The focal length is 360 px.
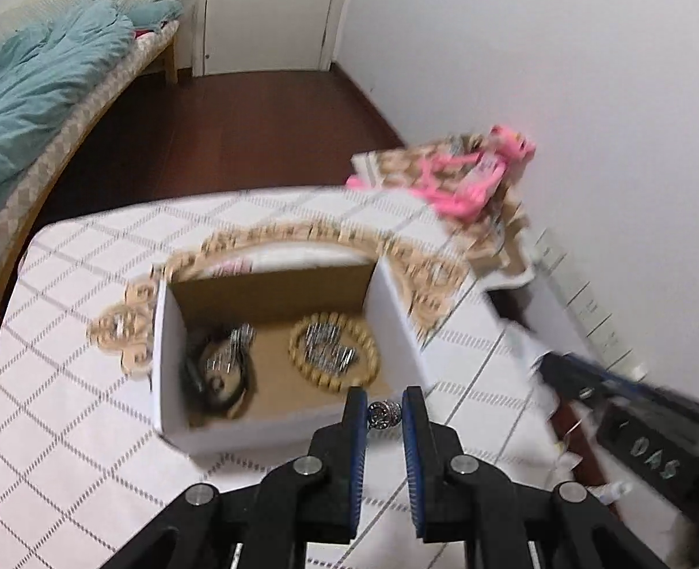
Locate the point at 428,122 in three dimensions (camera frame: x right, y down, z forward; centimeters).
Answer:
(27.8, -59.8, 117.9)

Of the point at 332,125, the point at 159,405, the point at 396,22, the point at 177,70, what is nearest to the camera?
the point at 159,405

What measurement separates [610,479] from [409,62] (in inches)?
61.14

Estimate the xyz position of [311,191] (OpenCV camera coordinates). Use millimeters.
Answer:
(-51, -123, 454)

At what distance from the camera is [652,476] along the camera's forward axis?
0.066 metres

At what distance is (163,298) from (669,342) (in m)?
0.758

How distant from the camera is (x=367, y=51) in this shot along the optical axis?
5.251 feet

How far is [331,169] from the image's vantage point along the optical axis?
4.287 feet

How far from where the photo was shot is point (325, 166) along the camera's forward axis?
1.310m

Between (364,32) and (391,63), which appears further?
(364,32)

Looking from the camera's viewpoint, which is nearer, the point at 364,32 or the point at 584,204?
the point at 584,204

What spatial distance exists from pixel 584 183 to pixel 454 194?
0.347 m

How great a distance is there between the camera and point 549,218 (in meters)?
0.728

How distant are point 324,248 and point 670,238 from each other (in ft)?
1.952

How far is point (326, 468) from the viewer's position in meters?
0.072

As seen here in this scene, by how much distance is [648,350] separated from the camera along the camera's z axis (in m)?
0.492

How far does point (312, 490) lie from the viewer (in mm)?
67

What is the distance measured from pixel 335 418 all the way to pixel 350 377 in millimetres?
78

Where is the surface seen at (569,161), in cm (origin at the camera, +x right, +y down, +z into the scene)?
(47.7, -28.2, 63.6)

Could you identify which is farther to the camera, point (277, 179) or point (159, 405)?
point (277, 179)

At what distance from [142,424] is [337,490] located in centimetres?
24.8

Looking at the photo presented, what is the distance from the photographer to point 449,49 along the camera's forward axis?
0.959 m

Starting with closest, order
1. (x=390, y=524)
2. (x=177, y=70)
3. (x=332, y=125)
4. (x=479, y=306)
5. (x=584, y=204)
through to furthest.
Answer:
(x=390, y=524) → (x=479, y=306) → (x=584, y=204) → (x=332, y=125) → (x=177, y=70)
